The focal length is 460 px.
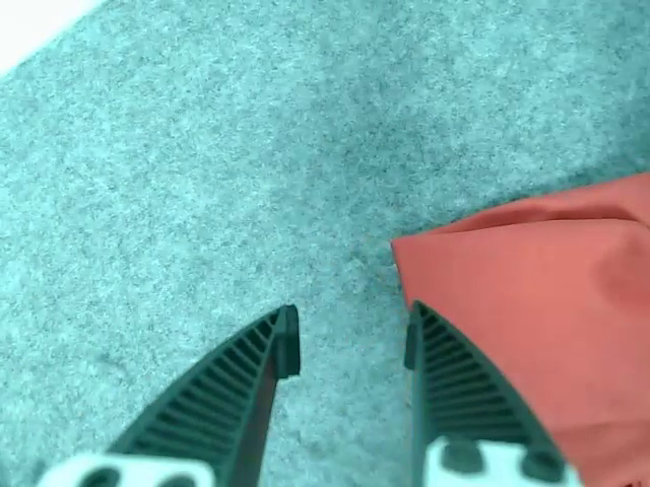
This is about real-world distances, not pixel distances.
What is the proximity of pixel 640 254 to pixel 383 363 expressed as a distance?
0.130 meters

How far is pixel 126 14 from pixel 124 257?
15.1 cm

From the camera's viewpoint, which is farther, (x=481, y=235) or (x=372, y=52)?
(x=372, y=52)

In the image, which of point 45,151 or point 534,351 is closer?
point 534,351

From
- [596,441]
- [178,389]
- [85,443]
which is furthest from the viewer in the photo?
[85,443]

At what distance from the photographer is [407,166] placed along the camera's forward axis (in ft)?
0.824

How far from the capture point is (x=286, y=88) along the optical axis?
265 mm

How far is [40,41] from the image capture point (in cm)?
28.8

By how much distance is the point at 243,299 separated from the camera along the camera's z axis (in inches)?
10.03

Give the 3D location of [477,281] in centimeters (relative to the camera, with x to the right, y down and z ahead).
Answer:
(7.5, 1.8, 22.3)

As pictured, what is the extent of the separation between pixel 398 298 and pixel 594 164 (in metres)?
0.123

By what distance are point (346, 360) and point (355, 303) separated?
30mm

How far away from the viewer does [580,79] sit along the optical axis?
24.4 cm

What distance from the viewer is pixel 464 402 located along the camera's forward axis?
9.0cm

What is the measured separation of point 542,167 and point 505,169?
0.062 feet

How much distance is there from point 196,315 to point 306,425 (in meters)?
0.085

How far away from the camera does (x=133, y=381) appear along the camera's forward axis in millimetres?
257

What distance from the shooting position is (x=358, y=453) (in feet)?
0.779

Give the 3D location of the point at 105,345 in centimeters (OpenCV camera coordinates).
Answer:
(-12.4, 5.7, 26.2)

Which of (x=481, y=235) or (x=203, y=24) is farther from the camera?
(x=203, y=24)

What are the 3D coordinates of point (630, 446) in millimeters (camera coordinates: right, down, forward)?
(141, 93, 209)

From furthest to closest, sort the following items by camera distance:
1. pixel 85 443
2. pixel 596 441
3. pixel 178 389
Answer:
pixel 85 443
pixel 596 441
pixel 178 389

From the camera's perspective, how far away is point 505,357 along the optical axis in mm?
218
